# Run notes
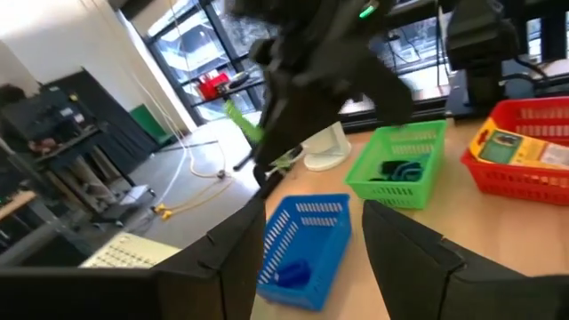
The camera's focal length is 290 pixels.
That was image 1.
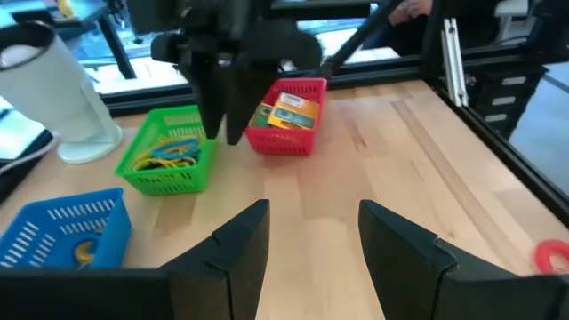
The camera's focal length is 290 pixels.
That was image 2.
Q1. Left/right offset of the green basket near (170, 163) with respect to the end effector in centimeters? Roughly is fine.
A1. 16 to the left

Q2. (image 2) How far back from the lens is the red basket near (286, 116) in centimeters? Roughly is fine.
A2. 44

